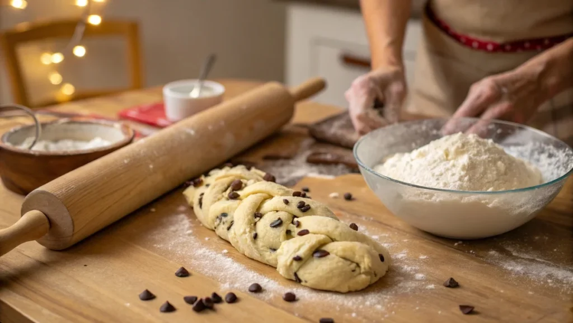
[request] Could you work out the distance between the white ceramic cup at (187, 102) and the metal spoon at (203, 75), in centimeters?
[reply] Around 7.0 centimeters.
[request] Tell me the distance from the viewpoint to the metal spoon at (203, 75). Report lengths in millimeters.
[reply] Around 1237 millimeters.
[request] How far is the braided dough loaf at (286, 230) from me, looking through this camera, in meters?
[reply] Around 0.878 meters.
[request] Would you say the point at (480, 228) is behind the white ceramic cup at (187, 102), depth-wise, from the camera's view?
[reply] No.
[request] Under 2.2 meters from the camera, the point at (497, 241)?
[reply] Yes.
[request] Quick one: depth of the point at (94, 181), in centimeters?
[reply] Around 93.1 centimeters.
